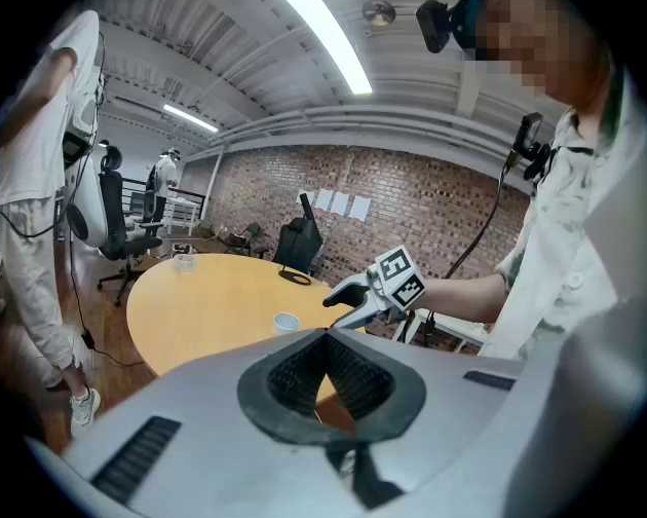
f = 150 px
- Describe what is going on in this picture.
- A person on the right holds a gripper with black-and-white square markers over a rounded yellow table in a room with a brick wall. Another person in light clothes stands on the left, and someone else is further back near a railing. Part of a grey device with a dark opening fills the bottom of the view.
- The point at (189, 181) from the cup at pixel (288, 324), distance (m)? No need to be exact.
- 6.2 meters
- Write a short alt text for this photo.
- A wide-angle view of people with handheld grippers around a yellow table in a brick-walled room.
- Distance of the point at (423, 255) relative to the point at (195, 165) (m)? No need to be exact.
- 6.5 meters
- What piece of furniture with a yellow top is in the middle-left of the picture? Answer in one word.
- Table
